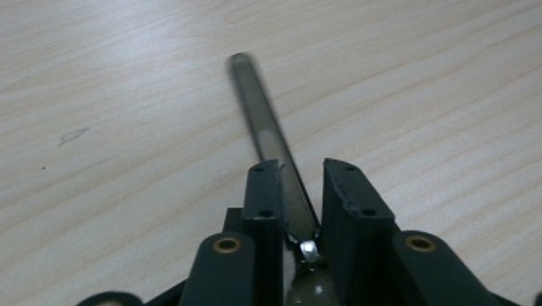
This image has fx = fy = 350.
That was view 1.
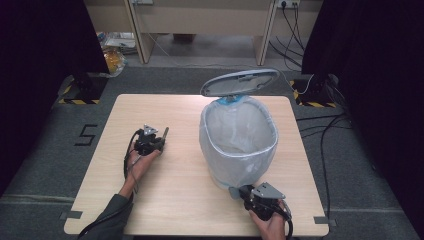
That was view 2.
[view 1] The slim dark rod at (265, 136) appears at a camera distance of 5 in.
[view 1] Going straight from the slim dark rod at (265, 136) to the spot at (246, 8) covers 3 in.
